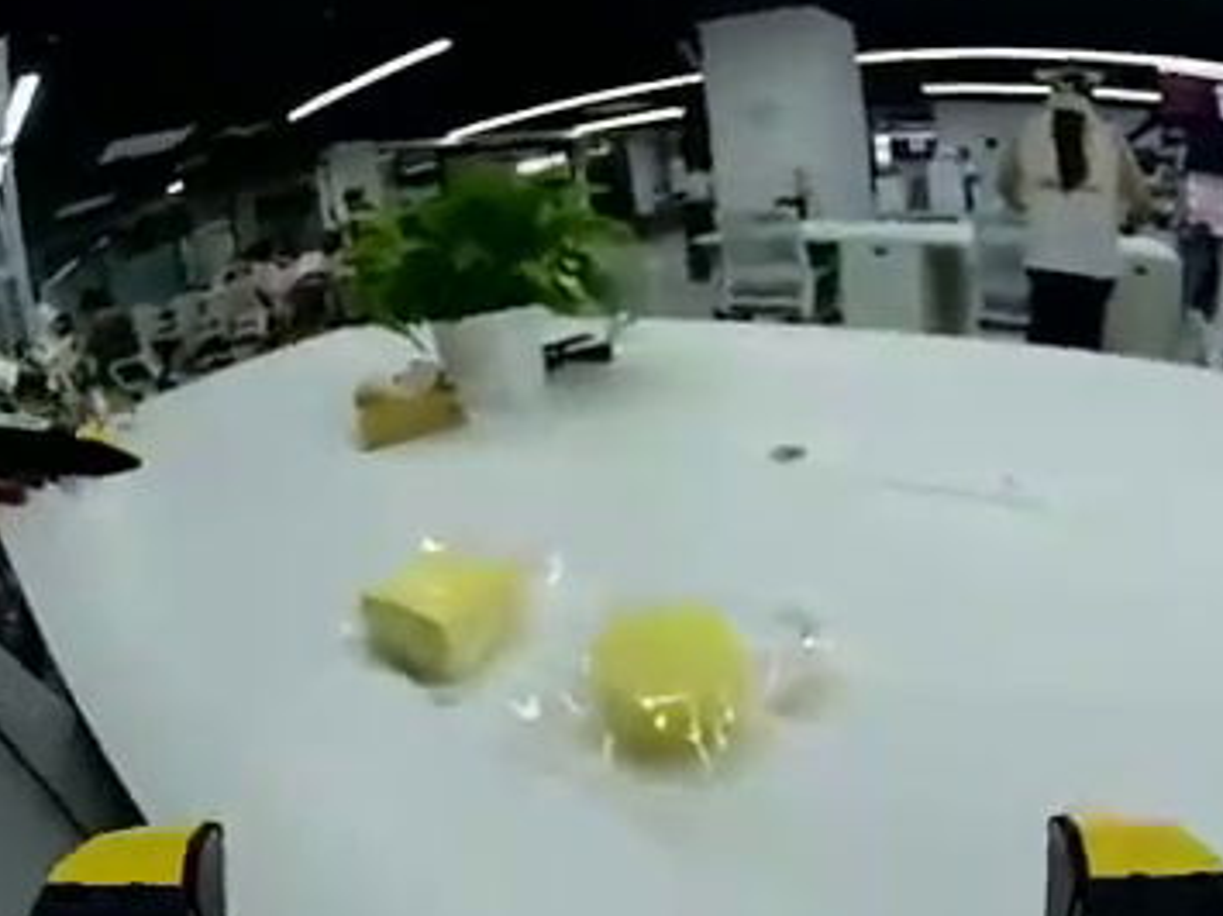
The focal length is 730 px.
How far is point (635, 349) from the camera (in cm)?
117.0
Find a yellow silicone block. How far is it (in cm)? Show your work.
Location: (670, 662)
Edge pixels: (598, 692), (748, 671)
Span in the image = √((748 − 598)² + (692 − 671)²) = 151 px
Real span ≈ 7.3 cm
Distance = focal length × real span ÷ span in the image = 730 × 7.3 ÷ 151 = 35.3 cm
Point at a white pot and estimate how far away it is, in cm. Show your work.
Location: (494, 352)
Edge pixels: (444, 373), (542, 353)
Span in the image = √((542 − 444)² + (373 − 353)²) = 100 px
Real span ≈ 13.1 cm
Distance = focal length × real span ÷ span in the image = 730 × 13.1 ÷ 100 = 95.6 cm
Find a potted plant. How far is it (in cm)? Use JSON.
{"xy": [501, 249], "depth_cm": 84.5}
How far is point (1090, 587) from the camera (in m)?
0.412
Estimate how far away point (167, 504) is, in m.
0.787
